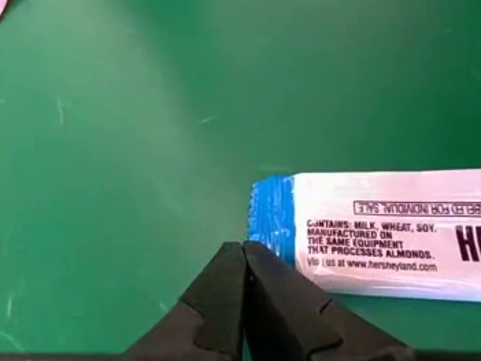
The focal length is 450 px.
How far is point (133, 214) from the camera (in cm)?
12.3
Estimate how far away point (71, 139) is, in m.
0.138
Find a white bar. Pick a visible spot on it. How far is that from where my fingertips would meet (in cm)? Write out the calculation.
Where the fingertips would meet: at (247, 266), depth ≈ 11.0 cm
White bar: at (443, 246), depth ≈ 9.9 cm
Forward = object depth − fingertip depth = 9.9 − 11.0 = -1.1 cm
Right of the fingertips ≈ 4.3 cm
Down from the fingertips ≈ -0.6 cm
Distance = √(forward² + right² + down²) = √((-1.1)² + 4.3² + (-0.6)²) = 4.5 cm
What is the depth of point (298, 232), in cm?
10.7
